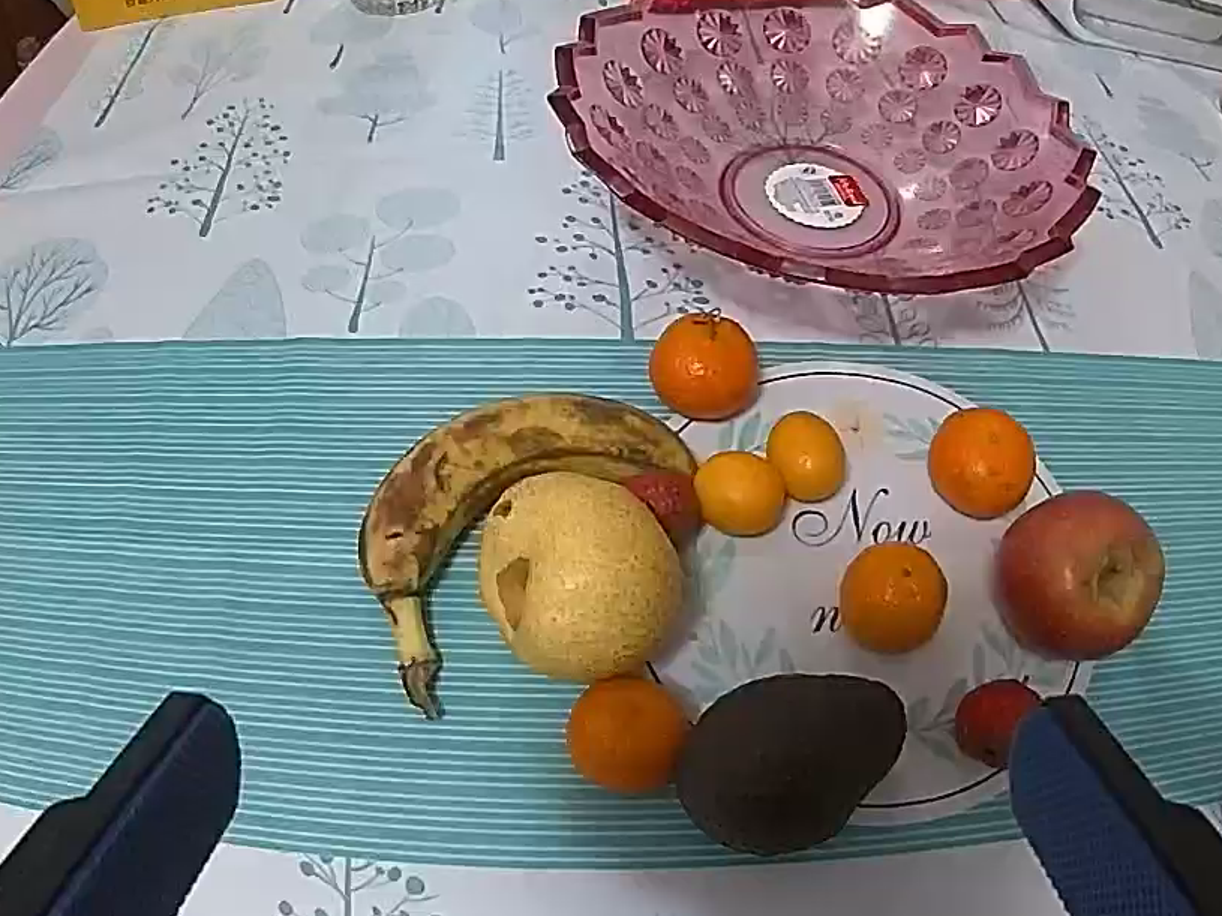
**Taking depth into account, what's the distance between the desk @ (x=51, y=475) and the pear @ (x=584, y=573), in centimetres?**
That's roughly 27 centimetres.

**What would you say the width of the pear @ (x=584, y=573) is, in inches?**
About 3 inches.

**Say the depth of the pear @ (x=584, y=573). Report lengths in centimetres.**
About 28 centimetres.

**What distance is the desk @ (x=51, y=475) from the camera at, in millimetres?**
It's about 369 millimetres away.

